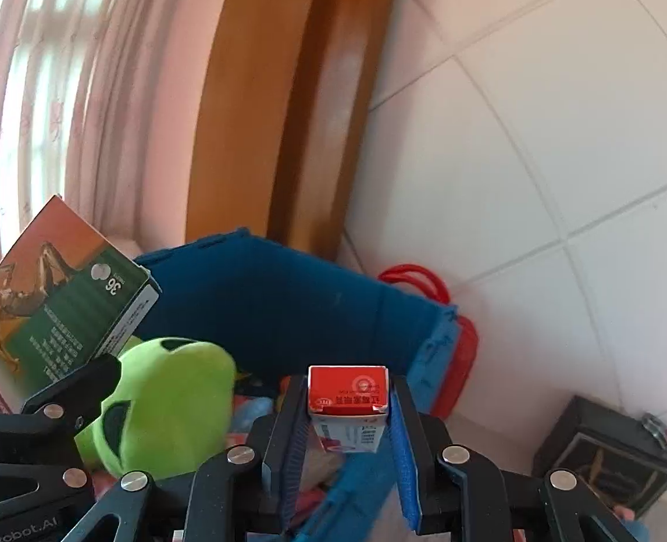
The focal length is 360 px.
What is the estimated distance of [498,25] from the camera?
539mm

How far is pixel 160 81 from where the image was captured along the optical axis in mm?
1019

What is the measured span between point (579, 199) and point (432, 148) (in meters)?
0.302

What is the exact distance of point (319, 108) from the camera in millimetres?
595

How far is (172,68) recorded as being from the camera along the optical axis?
0.988 meters

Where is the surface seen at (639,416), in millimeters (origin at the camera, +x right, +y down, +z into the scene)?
(605, 281, 464)

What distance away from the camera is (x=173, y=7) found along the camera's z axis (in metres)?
0.904

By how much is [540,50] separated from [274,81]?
0.515m

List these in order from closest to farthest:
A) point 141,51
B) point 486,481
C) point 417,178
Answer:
point 486,481, point 417,178, point 141,51

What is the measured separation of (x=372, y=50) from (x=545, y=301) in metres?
0.579

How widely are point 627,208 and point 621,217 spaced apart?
0.85 inches

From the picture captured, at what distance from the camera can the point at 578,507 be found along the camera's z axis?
0.047m

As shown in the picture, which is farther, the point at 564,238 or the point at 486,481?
the point at 564,238

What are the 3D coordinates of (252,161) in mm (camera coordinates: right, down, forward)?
(-147, -199, 613)

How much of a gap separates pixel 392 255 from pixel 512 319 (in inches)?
11.25

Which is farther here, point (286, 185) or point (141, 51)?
point (141, 51)

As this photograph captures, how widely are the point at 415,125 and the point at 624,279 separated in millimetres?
504

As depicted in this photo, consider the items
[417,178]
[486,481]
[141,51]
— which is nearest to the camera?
[486,481]

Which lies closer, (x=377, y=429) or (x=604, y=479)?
(x=377, y=429)

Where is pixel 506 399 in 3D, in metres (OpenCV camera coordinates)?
(0.377, 0.278, 0.673)

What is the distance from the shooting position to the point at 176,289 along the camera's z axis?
518mm

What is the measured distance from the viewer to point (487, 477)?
62 millimetres

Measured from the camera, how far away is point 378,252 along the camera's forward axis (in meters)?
0.760
